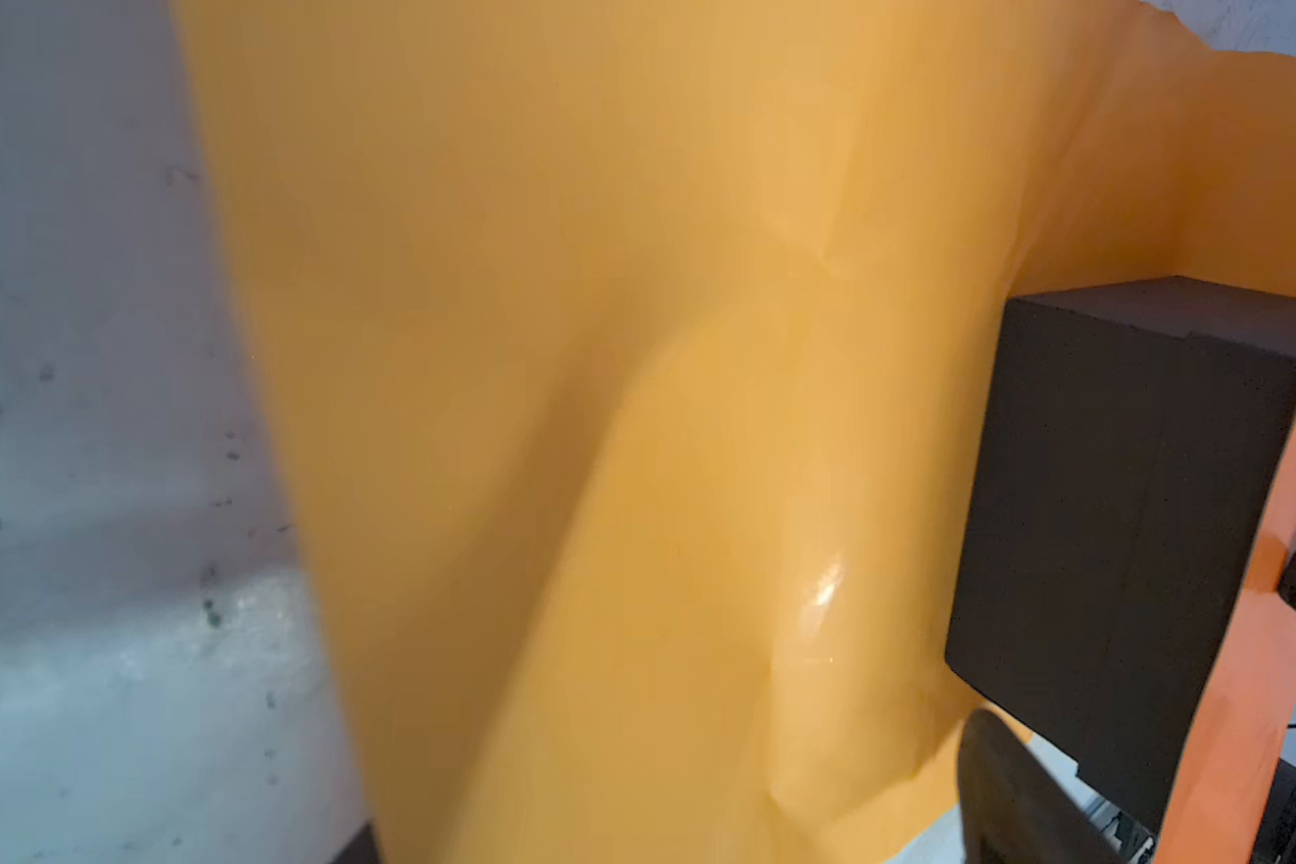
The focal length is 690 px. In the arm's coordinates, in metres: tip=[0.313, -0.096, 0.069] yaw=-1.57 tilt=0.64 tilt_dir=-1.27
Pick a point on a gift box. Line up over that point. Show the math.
Gift box: at (1121, 496)
Spot straight below the gripper: (576, 576)
Gap right in the image ≈ 0.143 m
Gap up in the image ≈ -0.011 m (measured in the arm's xy plane; from this camera angle, the point appears above the landing spot)
Image right, in the arm's axes = (cos(yaw), sin(yaw)) = (cos(-1.57), sin(-1.57)) = (0.001, -1.000)
Image up, in the arm's axes = (-sin(yaw), cos(yaw)) = (1.000, 0.001)
Move = gap right * image right + gap up * image up = 0.143 * (0.001, -1.000) + (-0.011) * (1.000, 0.001) = (-0.011, -0.143) m
Goal = tip + move = (0.313, -0.096) + (-0.011, -0.143) = (0.302, -0.239) m
Distance to move = sqrt((-0.011)^2 + (-0.143)^2) = 0.143 m
Lined up to begin with (within 0.02 m)? 0.143 >= 0.02, so no
